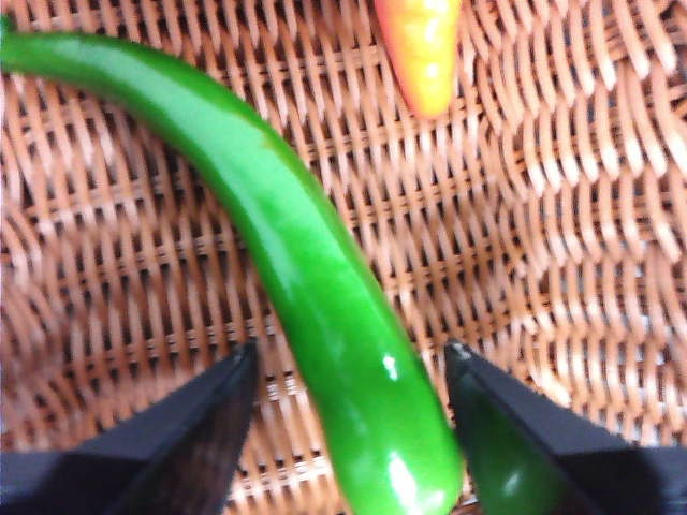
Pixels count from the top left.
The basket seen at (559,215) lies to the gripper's right.
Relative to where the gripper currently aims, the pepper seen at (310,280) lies 0 inches to the left and 1 inch up.
